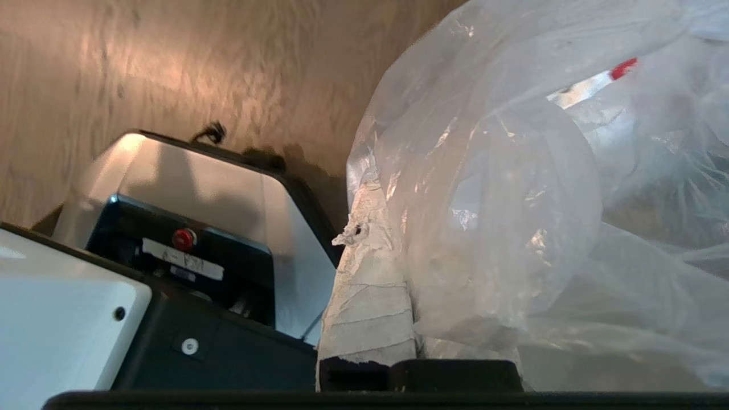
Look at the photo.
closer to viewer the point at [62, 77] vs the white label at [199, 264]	white label at [199, 264]
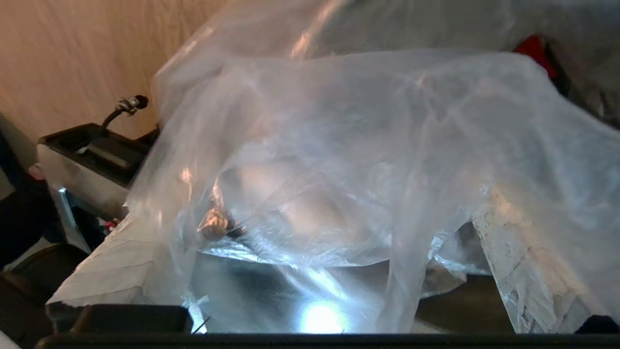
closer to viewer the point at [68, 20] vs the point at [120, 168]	point at [120, 168]
